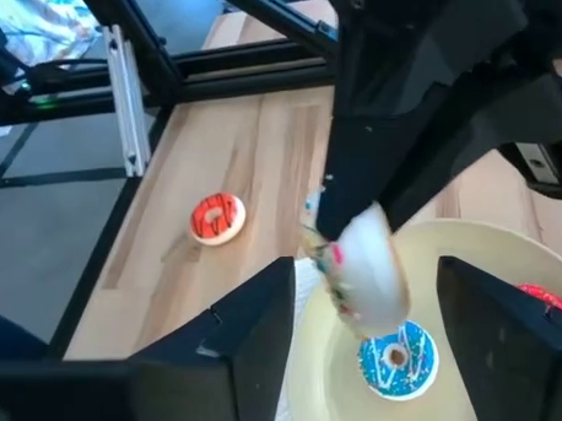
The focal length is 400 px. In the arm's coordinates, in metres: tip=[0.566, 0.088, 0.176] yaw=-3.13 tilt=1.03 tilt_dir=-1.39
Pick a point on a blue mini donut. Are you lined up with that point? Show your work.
Blue mini donut: at (400, 382)
Spot straight below the gripper: (376, 281)
Error right in the picture ≈ -0.014 m, after correcting for the viewing angle (in raw pixels, the point is right of the landing spot)
Error up in the picture ≈ 0.012 m, after correcting for the viewing angle (in raw pixels, the point is below the landing spot)
Picture right, in the arm's axes = (cos(yaw), sin(yaw)) = (cos(-3.13), sin(-3.13)) = (-1.000, -0.012)
Picture up, in the arm's axes = (-sin(yaw), cos(yaw)) = (0.012, -1.000)
Move = error right × picture right + error up × picture up = -0.014 × (-1.000, -0.012) + 0.012 × (0.012, -1.000) = (0.014, -0.012) m
New position = tip + move = (0.566, 0.088) + (0.014, -0.012) = (0.580, 0.076) m
Distance to move = √(0.014² + (-0.012)²) = 0.018 m
Lined up (within 0.02 m)? 0.018 < 0.02, so yes
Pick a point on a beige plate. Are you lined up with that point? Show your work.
Beige plate: at (334, 404)
Spot straight below the gripper: (376, 281)
Error right in the picture ≈ -0.058 m
Error up in the picture ≈ 0.005 m, after correcting for the viewing angle (in raw pixels, the point is below the landing spot)
Picture right, in the arm's axes = (cos(yaw), sin(yaw)) = (cos(-3.13), sin(-3.13)) = (-1.000, -0.012)
Picture up, in the arm's axes = (-sin(yaw), cos(yaw)) = (0.012, -1.000)
Move = error right × picture right + error up × picture up = -0.058 × (-1.000, -0.012) + 0.005 × (0.012, -1.000) = (0.058, -0.004) m
New position = tip + move = (0.566, 0.088) + (0.058, -0.004) = (0.624, 0.084) m
Distance to move = √(0.058² + (-0.004)²) = 0.058 m
Lined up (within 0.02 m)? 0.058 ≥ 0.02, so no
